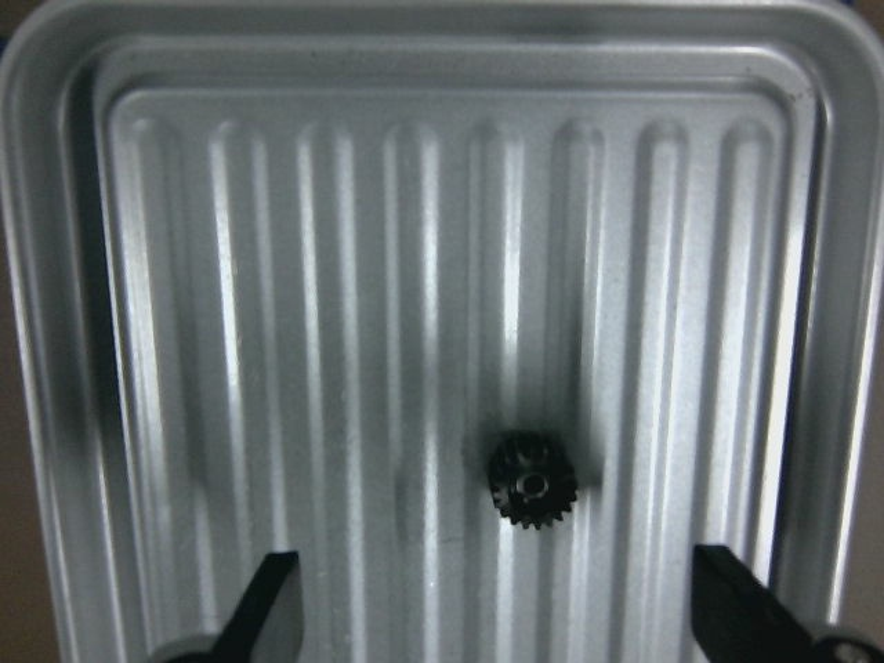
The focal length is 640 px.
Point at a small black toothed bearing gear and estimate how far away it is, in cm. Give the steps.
Location: (532, 482)
Edge pixels: (532, 433), (532, 524)
Size in the image = 524 − 433 = 91 px
Physical size ≈ 2.2 cm
Distance from the camera = focal length × physical size / size in the image = 640 × 2.2 / 91 = 15.5 cm
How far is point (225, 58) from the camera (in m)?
0.147
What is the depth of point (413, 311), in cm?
15.9
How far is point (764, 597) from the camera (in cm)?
11.9
